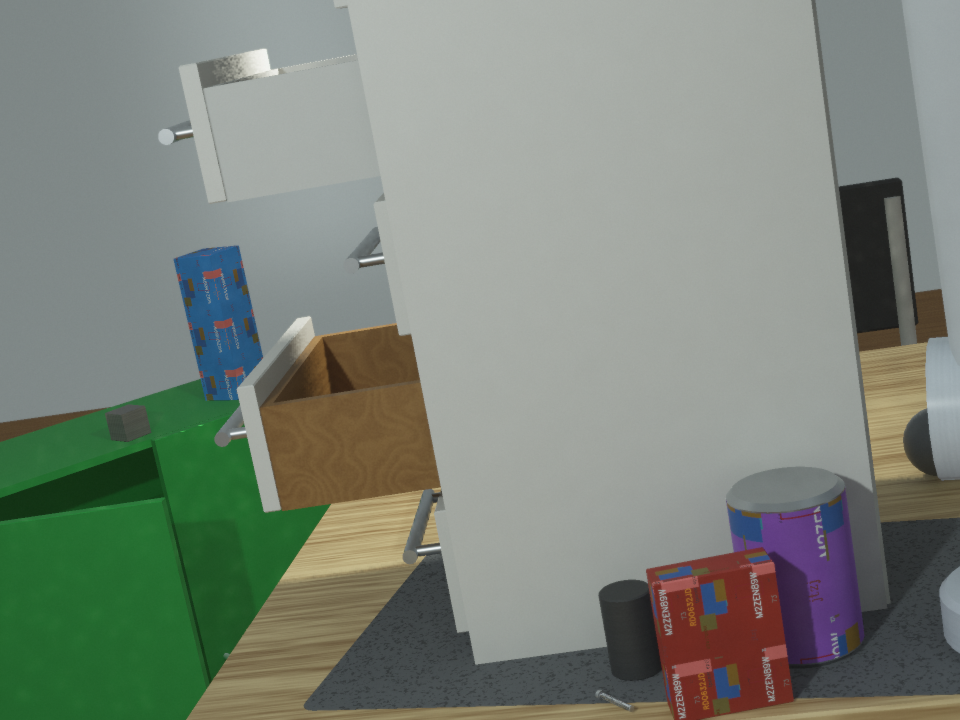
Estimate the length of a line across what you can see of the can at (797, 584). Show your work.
True span ~ 12.5 cm
Opposite edges: (782, 468), (808, 667)
Span in pixels = sqrt((808 - 782)**2 + (667 - 468)**2) = 201 px
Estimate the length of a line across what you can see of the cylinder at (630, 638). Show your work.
True span ~ 6.2 cm
Opposite edges: (621, 581), (638, 679)
Span in pixels = sqrt((638 - 621)**2 + (679 - 581)**2) = 99 px
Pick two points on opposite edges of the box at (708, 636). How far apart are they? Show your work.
True span ~ 7.4 cm
Opposite edges: (658, 645), (782, 624)
Span in pixels = sqrt((782 - 658)**2 + (645 - 624)**2) = 126 px
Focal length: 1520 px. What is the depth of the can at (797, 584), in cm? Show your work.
Distance from the camera = focal length * true span / span in pixels = 1520 * 12.5 / 201 = 94.5 cm
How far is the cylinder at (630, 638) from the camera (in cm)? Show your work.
Distance from the camera = focal length * true span / span in pixels = 1520 * 6.2 / 99 = 95.2 cm
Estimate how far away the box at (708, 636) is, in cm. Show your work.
Distance from the camera = focal length * true span / span in pixels = 1520 * 7.4 / 126 = 89.3 cm
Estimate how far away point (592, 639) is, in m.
1.027
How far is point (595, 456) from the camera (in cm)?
99.6
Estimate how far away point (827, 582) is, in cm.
92.9
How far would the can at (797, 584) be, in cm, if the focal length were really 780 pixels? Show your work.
Distance from the camera = focal length * true span / span in pixels = 780 * 12.5 / 201 = 48.5 cm
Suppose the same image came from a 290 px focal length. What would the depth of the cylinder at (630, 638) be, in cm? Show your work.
Distance from the camera = focal length * true span / span in pixels = 290 * 6.2 / 99 = 18.2 cm
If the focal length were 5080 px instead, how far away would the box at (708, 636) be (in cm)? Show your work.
Distance from the camera = focal length * true span / span in pixels = 5080 * 7.4 / 126 = 298.3 cm
